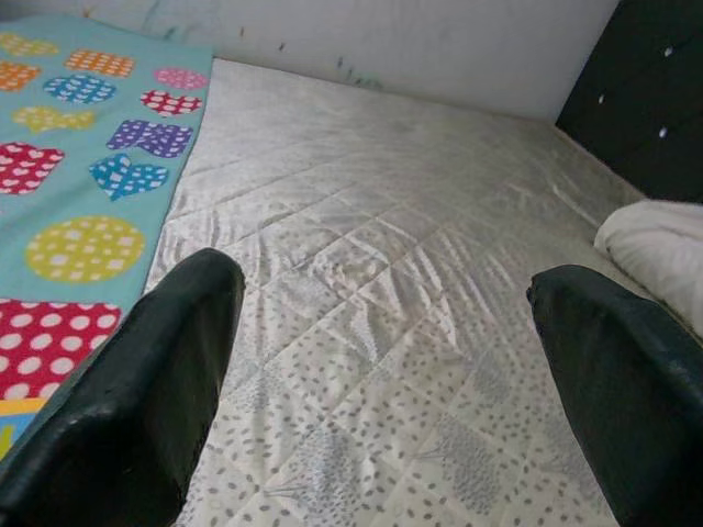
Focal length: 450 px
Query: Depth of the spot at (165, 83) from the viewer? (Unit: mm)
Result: 1076mm.
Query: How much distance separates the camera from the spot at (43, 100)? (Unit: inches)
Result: 34.1in.
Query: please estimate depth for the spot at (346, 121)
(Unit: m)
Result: 1.204m.
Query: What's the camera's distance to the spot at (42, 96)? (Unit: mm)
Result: 880mm.
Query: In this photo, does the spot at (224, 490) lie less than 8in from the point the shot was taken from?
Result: No.
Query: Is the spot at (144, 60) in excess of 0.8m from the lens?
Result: Yes.
